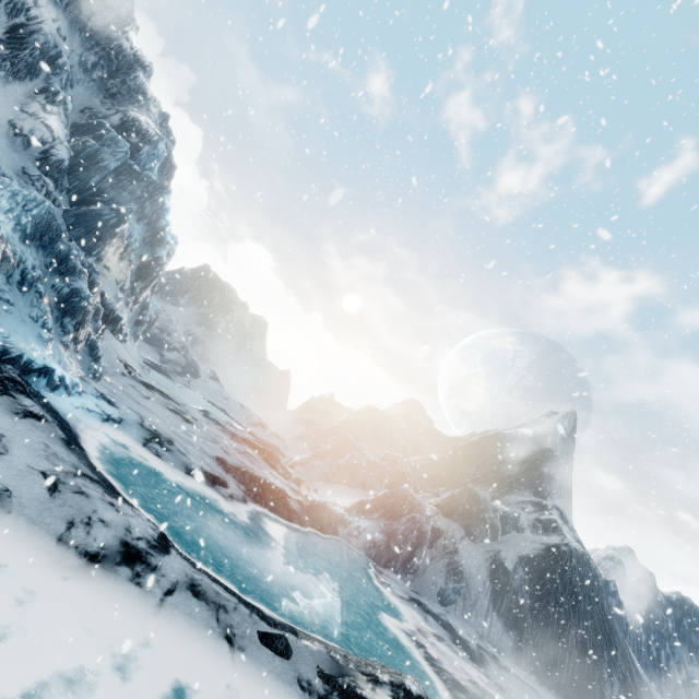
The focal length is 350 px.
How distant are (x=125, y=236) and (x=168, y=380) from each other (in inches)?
809

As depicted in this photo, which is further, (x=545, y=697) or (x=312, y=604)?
(x=545, y=697)

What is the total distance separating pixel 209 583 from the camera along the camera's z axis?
7.41 m

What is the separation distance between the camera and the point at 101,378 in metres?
17.0

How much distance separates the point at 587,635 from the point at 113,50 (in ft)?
208

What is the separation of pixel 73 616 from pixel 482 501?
36.3 meters

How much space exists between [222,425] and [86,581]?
2641 cm

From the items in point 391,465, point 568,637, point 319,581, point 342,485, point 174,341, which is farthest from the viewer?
point 174,341

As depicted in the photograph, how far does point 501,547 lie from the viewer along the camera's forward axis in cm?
3159

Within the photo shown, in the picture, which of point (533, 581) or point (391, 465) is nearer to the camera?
point (533, 581)

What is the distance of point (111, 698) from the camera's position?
4.50 m

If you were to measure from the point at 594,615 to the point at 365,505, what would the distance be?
776 inches

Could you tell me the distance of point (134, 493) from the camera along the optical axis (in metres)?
10.1

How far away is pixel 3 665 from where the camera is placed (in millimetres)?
3965

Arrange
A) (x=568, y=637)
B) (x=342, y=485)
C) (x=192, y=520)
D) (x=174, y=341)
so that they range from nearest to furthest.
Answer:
(x=192, y=520) → (x=568, y=637) → (x=342, y=485) → (x=174, y=341)

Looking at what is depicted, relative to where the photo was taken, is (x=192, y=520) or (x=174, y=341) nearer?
(x=192, y=520)

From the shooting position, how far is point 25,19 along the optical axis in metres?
24.5

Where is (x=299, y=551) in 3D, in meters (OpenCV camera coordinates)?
(-2.32, 9.41, 16.33)

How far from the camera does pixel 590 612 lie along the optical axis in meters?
27.5

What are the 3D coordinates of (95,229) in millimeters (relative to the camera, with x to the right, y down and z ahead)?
(-18698, -8806, 25734)

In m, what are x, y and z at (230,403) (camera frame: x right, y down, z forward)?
(-21.17, 9.66, 62.44)

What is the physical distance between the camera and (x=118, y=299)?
1125 inches

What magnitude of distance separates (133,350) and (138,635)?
30356 millimetres
